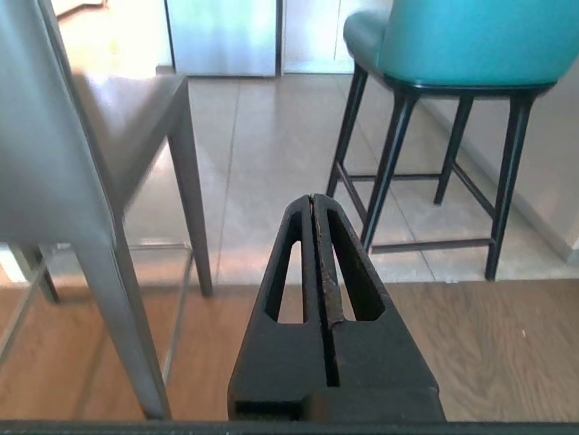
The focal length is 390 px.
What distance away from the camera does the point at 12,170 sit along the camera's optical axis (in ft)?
1.001

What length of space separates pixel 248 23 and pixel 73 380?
2.073 m

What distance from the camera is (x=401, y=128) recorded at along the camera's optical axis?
84.7cm

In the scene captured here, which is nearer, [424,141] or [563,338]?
[563,338]

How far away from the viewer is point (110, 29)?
11.113ft

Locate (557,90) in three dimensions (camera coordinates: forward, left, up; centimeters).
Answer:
(112.9, -77.2, 36.5)

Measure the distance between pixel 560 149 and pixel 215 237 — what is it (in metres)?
1.040

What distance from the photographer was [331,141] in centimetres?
179.4

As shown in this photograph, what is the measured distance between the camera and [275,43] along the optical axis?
2.326 meters

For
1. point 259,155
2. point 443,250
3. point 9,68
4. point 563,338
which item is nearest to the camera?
point 9,68

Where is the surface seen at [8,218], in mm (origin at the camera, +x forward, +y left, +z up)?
(333, 246, -1)

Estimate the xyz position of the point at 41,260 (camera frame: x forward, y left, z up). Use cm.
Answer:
(90.6, 58.8, -10.1)

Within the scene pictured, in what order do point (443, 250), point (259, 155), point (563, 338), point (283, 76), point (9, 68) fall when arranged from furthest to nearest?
1. point (283, 76)
2. point (259, 155)
3. point (443, 250)
4. point (563, 338)
5. point (9, 68)

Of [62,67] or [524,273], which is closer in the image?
[62,67]

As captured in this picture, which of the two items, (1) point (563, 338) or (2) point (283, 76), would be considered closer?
(1) point (563, 338)

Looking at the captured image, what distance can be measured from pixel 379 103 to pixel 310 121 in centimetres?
47.7

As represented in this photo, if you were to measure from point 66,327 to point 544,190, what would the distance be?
137.8cm

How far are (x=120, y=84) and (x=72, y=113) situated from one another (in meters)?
0.353

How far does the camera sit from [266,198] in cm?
139.9

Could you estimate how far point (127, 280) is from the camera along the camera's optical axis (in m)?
0.417

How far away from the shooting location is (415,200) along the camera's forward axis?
4.696 ft

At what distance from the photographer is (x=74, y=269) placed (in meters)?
1.082

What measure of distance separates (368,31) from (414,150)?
3.240ft
